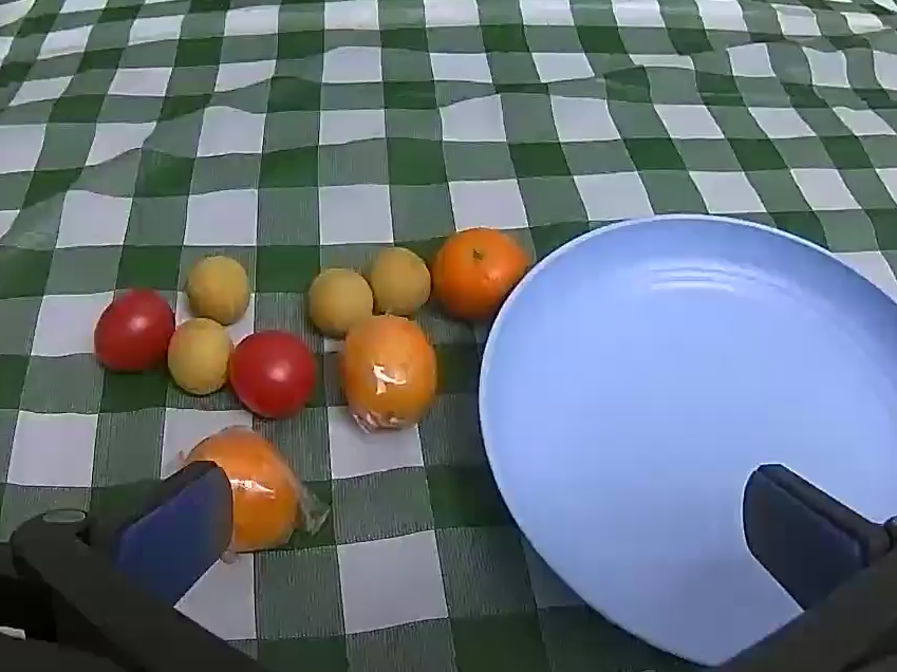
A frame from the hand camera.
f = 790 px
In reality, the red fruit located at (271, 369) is 32 millimetres wide.
